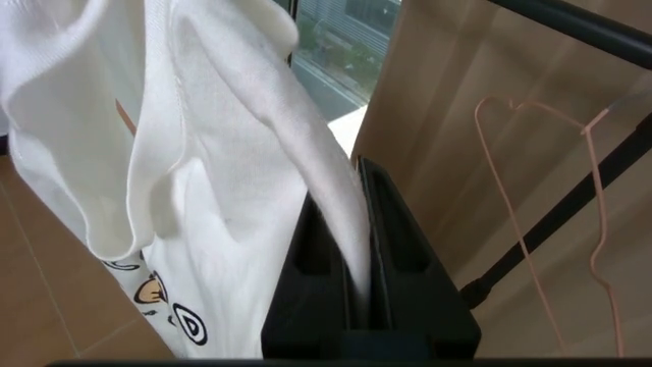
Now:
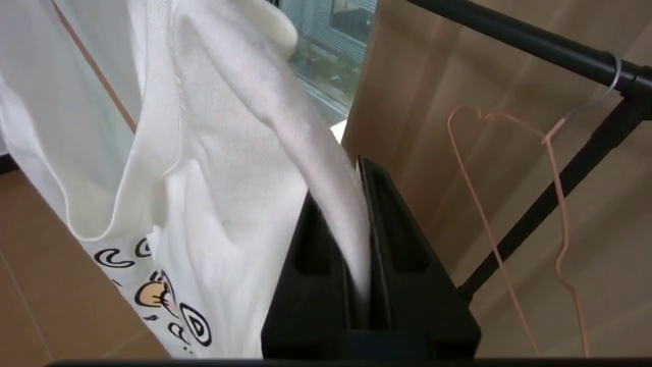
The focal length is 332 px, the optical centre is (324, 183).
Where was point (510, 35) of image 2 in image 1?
[555, 18]
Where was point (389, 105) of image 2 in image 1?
[413, 93]
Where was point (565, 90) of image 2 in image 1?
[603, 79]
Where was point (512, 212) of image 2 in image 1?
[538, 205]
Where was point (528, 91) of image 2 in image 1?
[562, 80]
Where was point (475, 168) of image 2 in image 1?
[500, 160]
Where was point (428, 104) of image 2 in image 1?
[454, 93]
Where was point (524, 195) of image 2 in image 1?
[551, 188]
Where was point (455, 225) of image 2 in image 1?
[476, 218]
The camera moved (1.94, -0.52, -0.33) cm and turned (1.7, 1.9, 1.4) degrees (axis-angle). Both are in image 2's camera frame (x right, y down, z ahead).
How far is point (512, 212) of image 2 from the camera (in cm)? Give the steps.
In image 1: (538, 205)
Lens distortion: small
With the camera's turn undone = (538, 205) rotated by (-1.7, -1.9, -1.4) degrees = (524, 209)
Shift in x = 524 − 512 = 12 px
Pixels from centre = 524 − 324 = 200 px
Depth = (focal length × move right − pixels from centre × move ahead) ÷ shift = (332 × 1.94 − 200 × (-0.33)) ÷ 12 = (644.08 − (-66)) ÷ 12 = 710.08 ÷ 12 = 59.2 cm
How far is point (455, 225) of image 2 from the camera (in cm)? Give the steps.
In image 1: (476, 218)
Lens distortion: small
With the camera's turn undone = (476, 218) rotated by (-1.7, -1.9, -1.4) degrees = (464, 224)
Shift in x = 464 − 455 = 9 px, too small to triangulate
Depth ≈ 74.1 cm
